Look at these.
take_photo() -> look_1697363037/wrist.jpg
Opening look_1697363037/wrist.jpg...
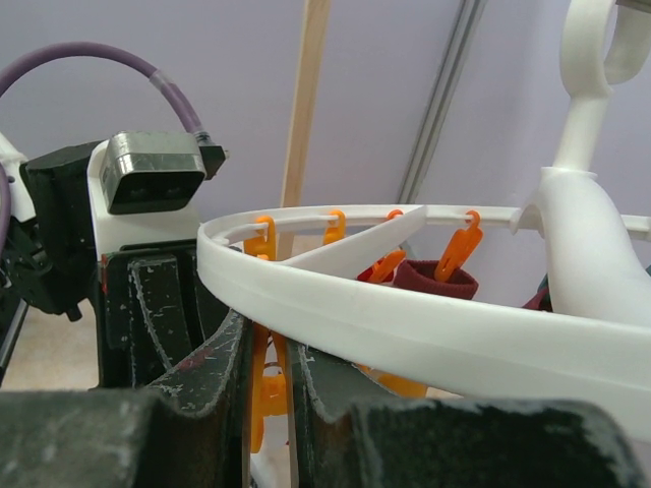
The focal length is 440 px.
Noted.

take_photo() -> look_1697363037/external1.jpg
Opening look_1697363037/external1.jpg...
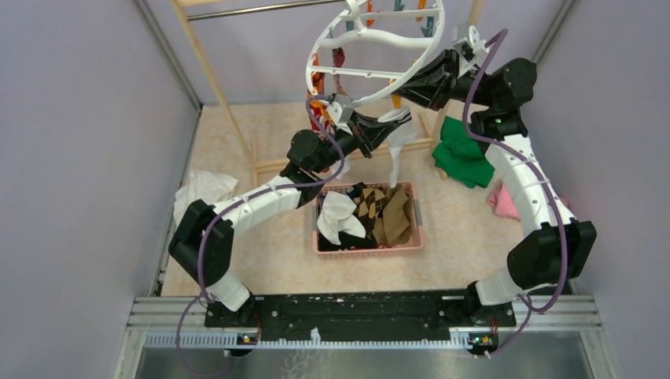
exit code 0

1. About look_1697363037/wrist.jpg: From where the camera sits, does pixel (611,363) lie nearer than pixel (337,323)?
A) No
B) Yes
B
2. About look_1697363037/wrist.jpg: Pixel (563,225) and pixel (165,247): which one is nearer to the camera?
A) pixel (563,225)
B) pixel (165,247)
A
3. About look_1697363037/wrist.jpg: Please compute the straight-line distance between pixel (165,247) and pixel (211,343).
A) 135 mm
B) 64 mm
A
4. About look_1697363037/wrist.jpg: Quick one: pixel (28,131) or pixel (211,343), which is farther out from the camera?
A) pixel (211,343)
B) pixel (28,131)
B
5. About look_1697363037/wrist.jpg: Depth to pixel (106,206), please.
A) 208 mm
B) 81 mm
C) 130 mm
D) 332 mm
A
